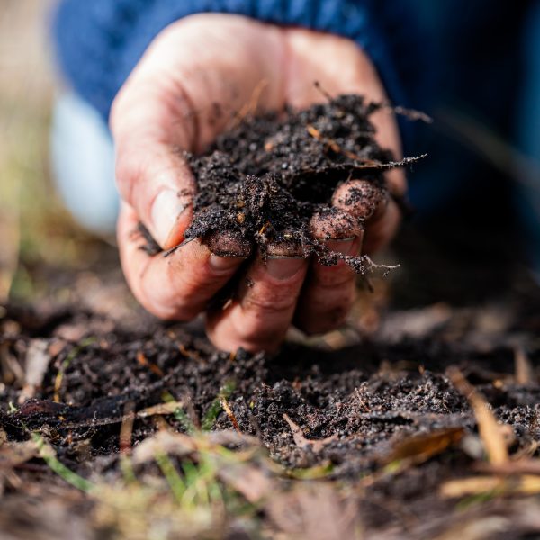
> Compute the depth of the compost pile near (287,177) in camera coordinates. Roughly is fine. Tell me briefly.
25 cm from the camera.
